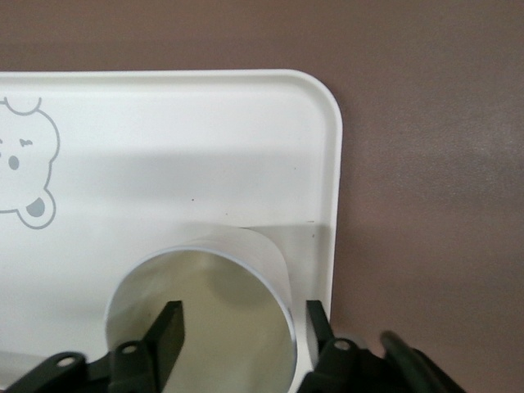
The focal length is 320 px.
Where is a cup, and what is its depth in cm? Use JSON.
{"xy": [228, 276], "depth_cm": 19.6}
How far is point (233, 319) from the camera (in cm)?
18.6
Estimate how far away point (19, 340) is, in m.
0.236
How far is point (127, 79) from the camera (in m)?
0.199
